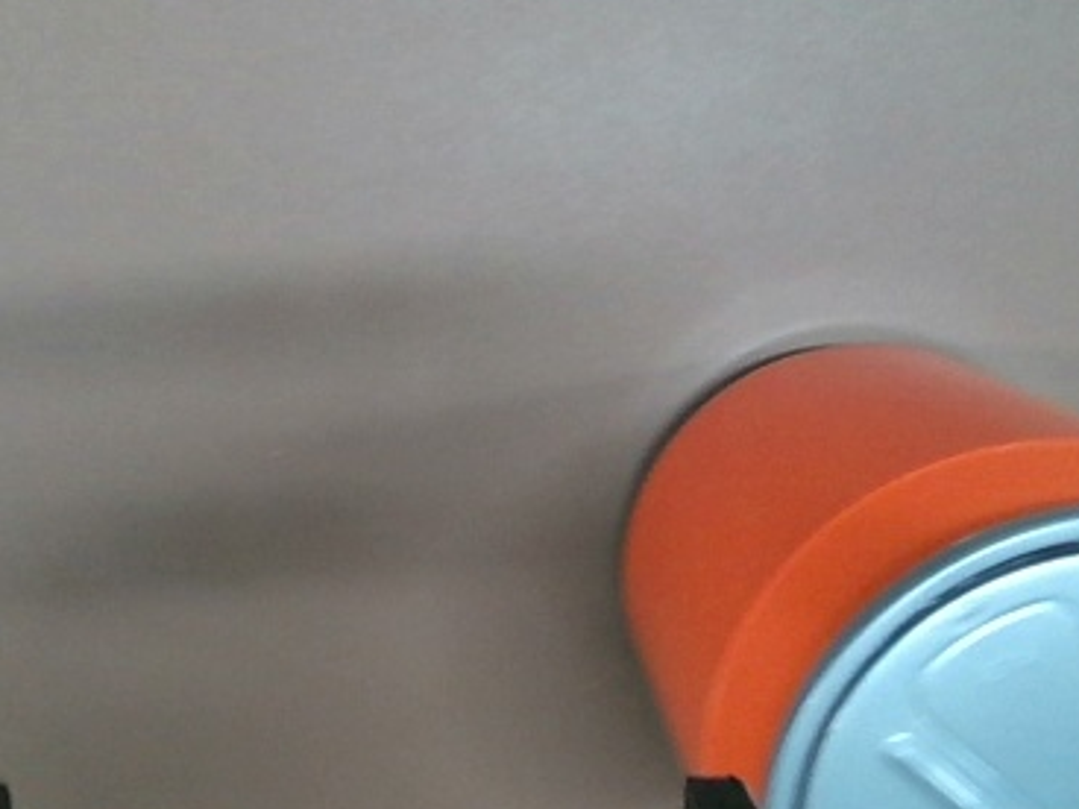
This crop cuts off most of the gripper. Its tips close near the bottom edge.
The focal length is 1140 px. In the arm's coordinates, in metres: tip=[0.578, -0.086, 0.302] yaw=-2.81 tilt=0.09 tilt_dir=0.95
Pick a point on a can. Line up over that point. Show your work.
Can: at (1021, 669)
Going straight down, the gripper lands at: (444, 404)
Offset right in the picture ~ 0.144 m
Offset up in the picture ~ -0.025 m
Picture right, in the arm's axes = (cos(yaw), sin(yaw)) = (cos(-2.81), sin(-2.81)) = (-0.946, -0.326)
Picture up, in the arm's axes = (-sin(yaw), cos(yaw)) = (0.326, -0.946)
Move = offset right * picture right + offset up * picture up = 0.144 * (-0.946, -0.326) + (-0.025) * (0.326, -0.946) = (-0.144, -0.023) m
Goal = tip + move = (0.578, -0.086) + (-0.144, -0.023) = (0.434, -0.109) m
Distance to move = sqrt((-0.144)**2 + (-0.023)**2) = 0.146 m
Lined up to begin with (within 0.02 m)? 0.146 >= 0.02, so no
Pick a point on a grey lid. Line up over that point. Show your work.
Grey lid: at (1074, 757)
Going straight down, the gripper lands at: (444, 404)
Offset right in the picture ~ 0.157 m
Offset up in the picture ~ -0.047 m
Picture right, in the arm's axes = (cos(yaw), sin(yaw)) = (cos(-2.81), sin(-2.81)) = (-0.946, -0.326)
Picture up, in the arm's axes = (-sin(yaw), cos(yaw)) = (0.326, -0.946)
Move = offset right * picture right + offset up * picture up = 0.157 * (-0.946, -0.326) + (-0.047) * (0.326, -0.946) = (-0.164, -0.007) m
Goal = tip + move = (0.578, -0.086) + (-0.164, -0.007) = (0.414, -0.093) m
Distance to move = sqrt((-0.164)**2 + (-0.007)**2) = 0.164 m
Lined up to begin with (within 0.02 m)? 0.164 >= 0.02, so no
